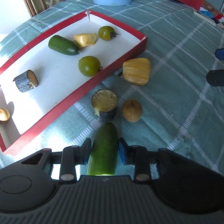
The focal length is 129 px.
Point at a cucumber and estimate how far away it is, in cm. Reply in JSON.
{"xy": [62, 45], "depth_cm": 21.5}
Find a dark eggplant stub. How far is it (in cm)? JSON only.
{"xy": [105, 105], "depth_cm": 16.0}
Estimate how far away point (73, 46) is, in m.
0.21
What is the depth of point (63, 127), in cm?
18.5
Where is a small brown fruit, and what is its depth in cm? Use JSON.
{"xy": [2, 114], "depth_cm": 17.0}
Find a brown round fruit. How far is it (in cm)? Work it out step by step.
Pixel: (132, 110)
Endpoints: (128, 121), (135, 100)
Span in the image = √((135 − 128)² + (121 − 100)²) = 22 px
Physical span ≈ 3.0 cm
Depth = focal length × physical span ÷ span in the image = 129 × 3.0 ÷ 22 = 17.6 cm
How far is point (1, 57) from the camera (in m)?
0.27
